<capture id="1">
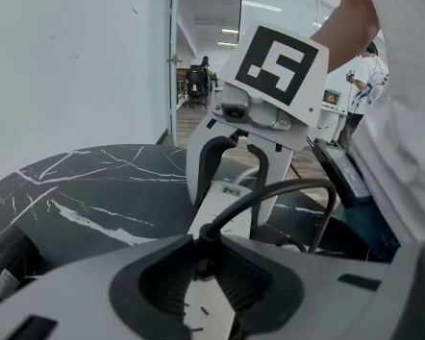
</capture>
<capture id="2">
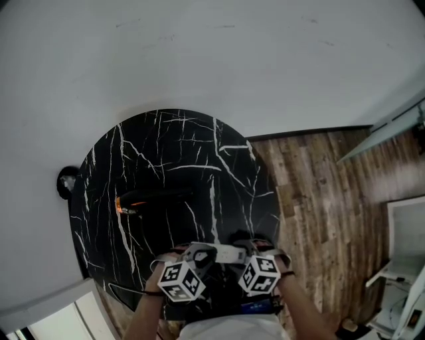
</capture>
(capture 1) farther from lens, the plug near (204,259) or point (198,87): point (198,87)
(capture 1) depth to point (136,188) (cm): 20
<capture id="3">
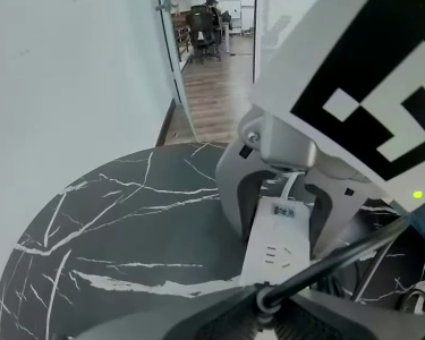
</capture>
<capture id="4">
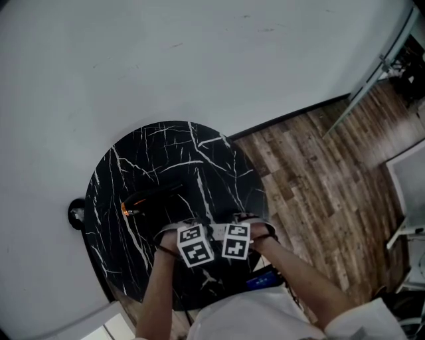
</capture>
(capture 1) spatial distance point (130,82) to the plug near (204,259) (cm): 114
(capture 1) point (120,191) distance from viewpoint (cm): 19
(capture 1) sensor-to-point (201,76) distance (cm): 295
